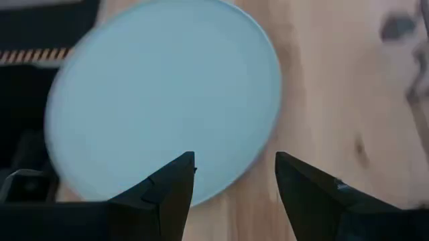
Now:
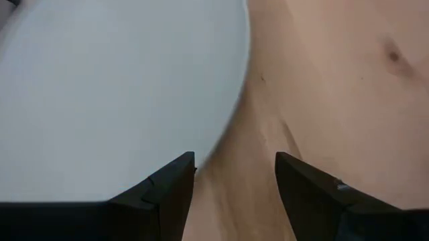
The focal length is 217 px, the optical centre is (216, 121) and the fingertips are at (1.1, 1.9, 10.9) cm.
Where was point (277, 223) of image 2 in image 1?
[274, 239]
